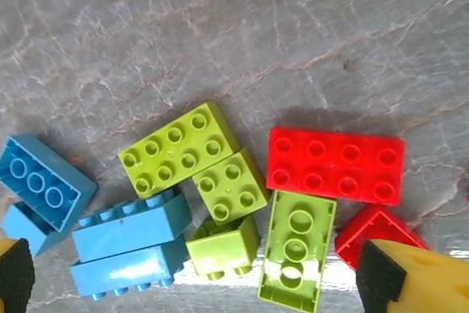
Question: Claim one: the lime bricks at <177, 148> sits left of the long red brick at <336, 164>. Claim two: the lime bricks at <177, 148> sits right of the long red brick at <336, 164>. Which claim is true, the first claim or the second claim?
Answer: The first claim.

Question: Shifting my gaze from the long red brick at <336, 164> to the blue bricks at <128, 240> in this shot, do my eyes move right or left?
Answer: Left.

Question: With scissors working up from the picture's bottom, which of the blue bricks at <128, 240> or the lime bricks at <177, 148> do they reach first?
Answer: The blue bricks.

